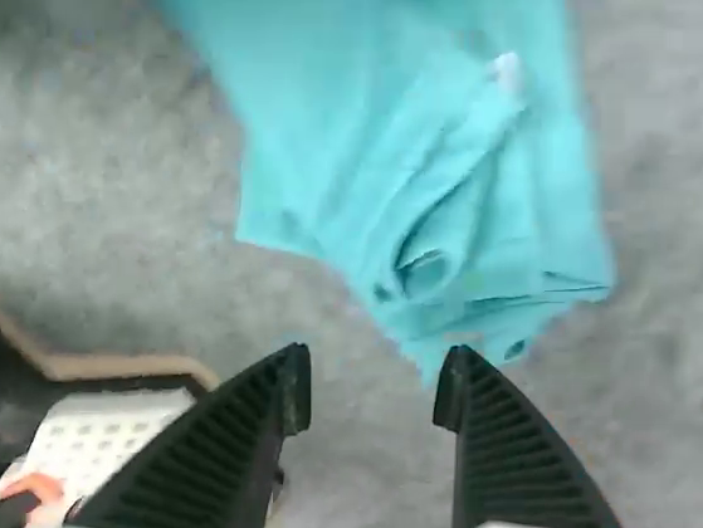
### In three-dimensional space, how far apart are the spot at (x=213, y=93) and the spot at (x=181, y=297)? No need to be exact. Reply in plain English.
My estimate is 79 millimetres.

### Estimate the distance that separates the spot at (x=364, y=513) and the spot at (x=164, y=5). No need to be exact. Reply in plain English.
approx 226 millimetres

### Determine the distance from the spot at (x=430, y=499) to the spot at (x=103, y=164). No need to be exact. Reply in plain English.
It comes to 201 millimetres.

